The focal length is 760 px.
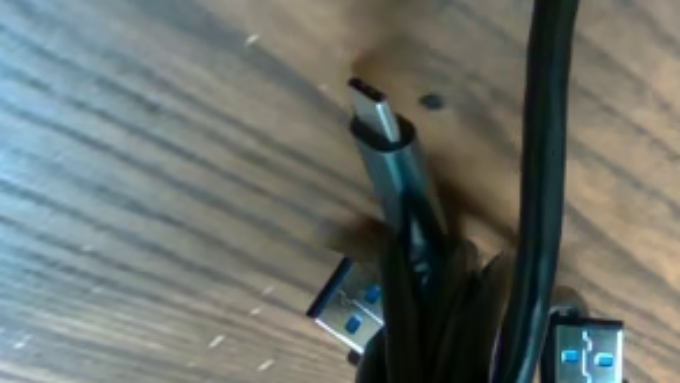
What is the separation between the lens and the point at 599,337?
0.126m

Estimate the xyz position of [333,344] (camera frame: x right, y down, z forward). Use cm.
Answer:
(-0.1, 3.0, 14.6)

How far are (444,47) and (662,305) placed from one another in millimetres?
94

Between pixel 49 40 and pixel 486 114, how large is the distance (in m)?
0.060

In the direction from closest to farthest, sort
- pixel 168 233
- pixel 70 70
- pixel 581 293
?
1. pixel 70 70
2. pixel 168 233
3. pixel 581 293

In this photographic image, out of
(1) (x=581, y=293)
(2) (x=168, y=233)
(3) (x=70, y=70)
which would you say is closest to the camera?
(3) (x=70, y=70)

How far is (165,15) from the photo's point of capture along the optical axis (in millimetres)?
96

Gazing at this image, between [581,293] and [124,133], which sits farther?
[581,293]

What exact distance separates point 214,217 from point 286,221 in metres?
0.011

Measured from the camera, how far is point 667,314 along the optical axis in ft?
0.546

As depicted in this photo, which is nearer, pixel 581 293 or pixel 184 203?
pixel 184 203

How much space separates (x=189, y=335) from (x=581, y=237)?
7.5 cm

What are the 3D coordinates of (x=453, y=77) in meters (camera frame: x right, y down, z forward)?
(0.017, -0.016, 0.110)

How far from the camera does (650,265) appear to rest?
5.98 inches

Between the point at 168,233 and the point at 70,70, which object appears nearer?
the point at 70,70

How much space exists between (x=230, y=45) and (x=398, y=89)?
2.4cm

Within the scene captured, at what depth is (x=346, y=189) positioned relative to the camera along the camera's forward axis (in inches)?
4.74

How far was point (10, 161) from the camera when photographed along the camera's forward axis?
0.105 meters

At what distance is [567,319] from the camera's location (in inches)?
5.09

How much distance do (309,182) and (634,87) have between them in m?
0.054

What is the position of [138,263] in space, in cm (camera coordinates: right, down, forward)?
(-3.1, 1.1, 12.2)

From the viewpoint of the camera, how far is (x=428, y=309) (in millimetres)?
108

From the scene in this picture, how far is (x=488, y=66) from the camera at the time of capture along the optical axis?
4.32 inches
